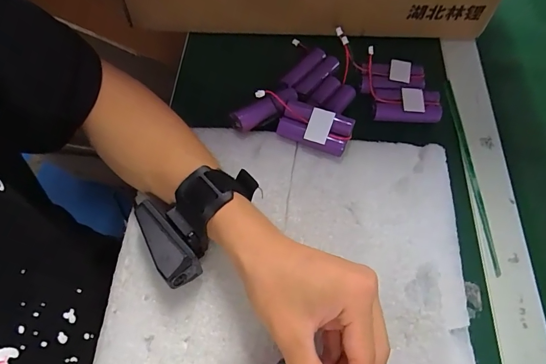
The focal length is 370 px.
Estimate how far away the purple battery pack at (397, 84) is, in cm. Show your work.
Edges: (361, 78), (424, 73)
Physical span ≈ 6.7 cm
Apparent span = √((424 − 361)² + (78 − 73)²) = 63 px
Depth = focal length × physical span ÷ apparent span = 370 × 6.7 ÷ 63 = 39.3 cm
